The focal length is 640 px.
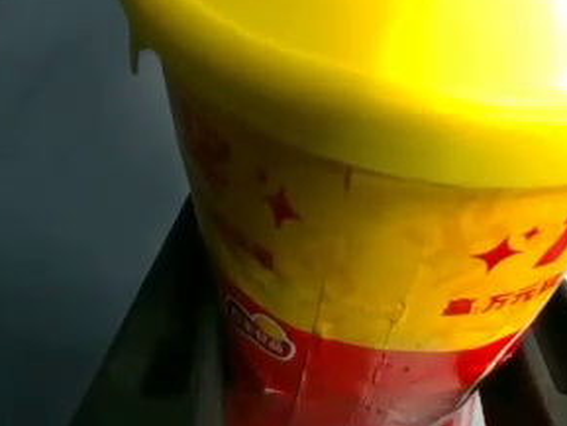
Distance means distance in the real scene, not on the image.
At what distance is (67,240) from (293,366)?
22.1 cm

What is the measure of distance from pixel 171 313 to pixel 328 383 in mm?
24

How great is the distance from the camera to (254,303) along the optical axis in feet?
0.258

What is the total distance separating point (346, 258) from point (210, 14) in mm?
27

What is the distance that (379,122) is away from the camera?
1.97 inches

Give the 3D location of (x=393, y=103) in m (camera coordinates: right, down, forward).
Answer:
(0.008, -0.008, 0.049)

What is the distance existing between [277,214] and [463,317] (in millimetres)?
24

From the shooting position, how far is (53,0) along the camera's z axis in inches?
15.33

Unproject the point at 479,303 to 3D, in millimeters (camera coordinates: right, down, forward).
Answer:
(21, 10, 68)

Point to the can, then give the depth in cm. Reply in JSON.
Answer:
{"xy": [414, 118], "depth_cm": 4.9}

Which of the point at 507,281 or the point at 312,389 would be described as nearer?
the point at 507,281

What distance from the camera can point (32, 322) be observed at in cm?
25.8

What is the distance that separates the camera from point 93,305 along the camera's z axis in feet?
0.870

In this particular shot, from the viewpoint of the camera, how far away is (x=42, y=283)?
0.269 m

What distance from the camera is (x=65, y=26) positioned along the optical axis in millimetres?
375

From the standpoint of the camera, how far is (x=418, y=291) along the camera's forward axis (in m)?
0.066

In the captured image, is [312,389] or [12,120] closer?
[312,389]

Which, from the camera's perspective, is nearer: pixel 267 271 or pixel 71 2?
pixel 267 271
